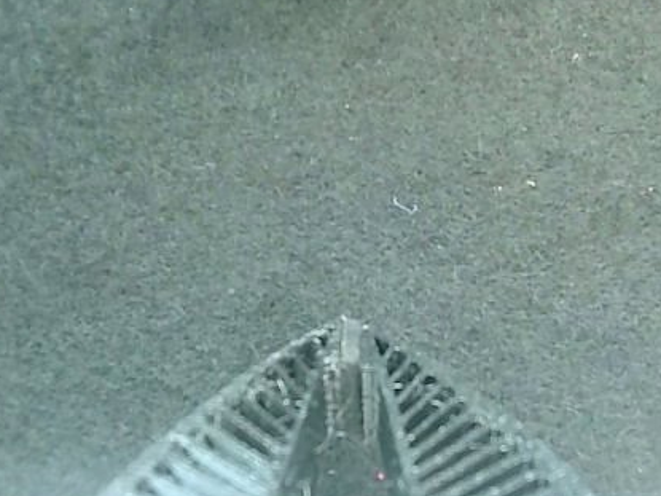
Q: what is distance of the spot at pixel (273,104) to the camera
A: The range from the camera to the spot at pixel (273,104) is 154 millimetres.
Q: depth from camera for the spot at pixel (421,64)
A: Measured from the camera, the spot at pixel (421,64) is 151 millimetres away.
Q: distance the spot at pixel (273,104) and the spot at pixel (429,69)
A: Going straight from the spot at pixel (273,104) to the spot at pixel (429,69) covers 34 millimetres.
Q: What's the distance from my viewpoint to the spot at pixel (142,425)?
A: The spot at pixel (142,425) appears at a camera distance of 154 millimetres.
